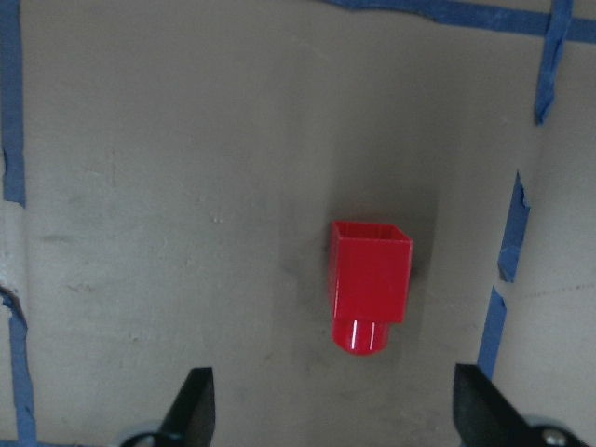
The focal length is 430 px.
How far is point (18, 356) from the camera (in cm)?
22.1
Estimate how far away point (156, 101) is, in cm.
19.3
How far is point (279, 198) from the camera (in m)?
0.205
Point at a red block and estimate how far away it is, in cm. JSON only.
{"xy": [371, 253], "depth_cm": 17.8}
